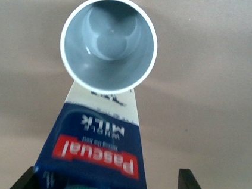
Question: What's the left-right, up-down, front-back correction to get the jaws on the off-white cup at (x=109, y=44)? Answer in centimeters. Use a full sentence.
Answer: For the jaws to reach the off-white cup at (x=109, y=44), they need to travel 1.0 cm left, 11.2 cm up and 13.4 cm forward.

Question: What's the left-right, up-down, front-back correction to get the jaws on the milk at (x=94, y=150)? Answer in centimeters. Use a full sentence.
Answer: For the jaws to reach the milk at (x=94, y=150), they need to travel 0.9 cm left, 2.8 cm up and 1.5 cm back.

